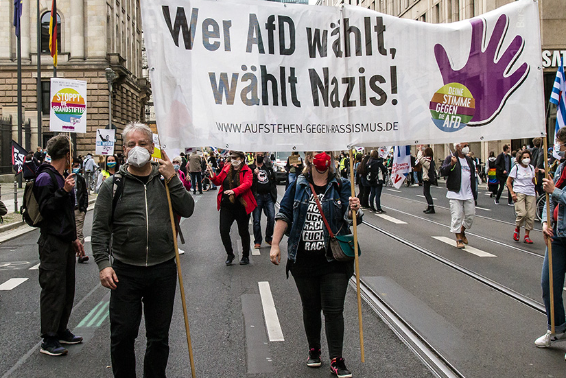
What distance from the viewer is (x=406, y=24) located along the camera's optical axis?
533cm

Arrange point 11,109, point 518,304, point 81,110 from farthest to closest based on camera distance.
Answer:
point 11,109, point 81,110, point 518,304

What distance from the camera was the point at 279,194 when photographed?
91.4ft

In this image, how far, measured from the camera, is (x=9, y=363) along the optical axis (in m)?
5.38

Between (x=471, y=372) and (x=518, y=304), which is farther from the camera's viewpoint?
(x=518, y=304)

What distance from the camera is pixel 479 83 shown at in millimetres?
5544

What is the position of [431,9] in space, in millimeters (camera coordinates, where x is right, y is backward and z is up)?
(10528, -46191, 12702)

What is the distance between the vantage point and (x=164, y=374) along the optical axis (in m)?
4.33

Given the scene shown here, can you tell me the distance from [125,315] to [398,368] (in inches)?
85.3

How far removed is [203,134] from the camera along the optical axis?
479cm

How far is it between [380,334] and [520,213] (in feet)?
23.9

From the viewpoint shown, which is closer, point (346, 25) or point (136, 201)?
point (136, 201)

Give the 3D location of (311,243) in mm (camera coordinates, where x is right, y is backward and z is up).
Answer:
(217, -5014, -423)

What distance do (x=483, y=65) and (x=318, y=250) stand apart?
2163mm

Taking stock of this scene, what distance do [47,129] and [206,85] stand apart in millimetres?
41095

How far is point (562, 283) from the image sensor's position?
548 centimetres

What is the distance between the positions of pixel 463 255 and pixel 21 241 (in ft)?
29.9

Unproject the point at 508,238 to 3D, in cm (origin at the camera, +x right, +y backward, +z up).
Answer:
(447, -1288, -98)

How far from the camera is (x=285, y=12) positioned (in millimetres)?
5032

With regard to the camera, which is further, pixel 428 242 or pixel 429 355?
pixel 428 242

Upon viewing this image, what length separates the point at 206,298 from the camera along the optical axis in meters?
7.71

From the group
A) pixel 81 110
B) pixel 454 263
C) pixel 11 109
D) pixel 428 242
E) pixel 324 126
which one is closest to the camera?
pixel 324 126

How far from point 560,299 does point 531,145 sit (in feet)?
77.0
